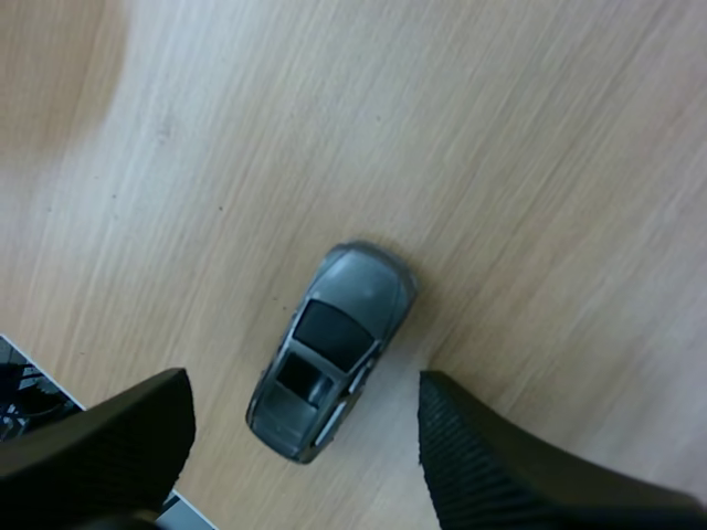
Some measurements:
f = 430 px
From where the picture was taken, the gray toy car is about 4 inches away.
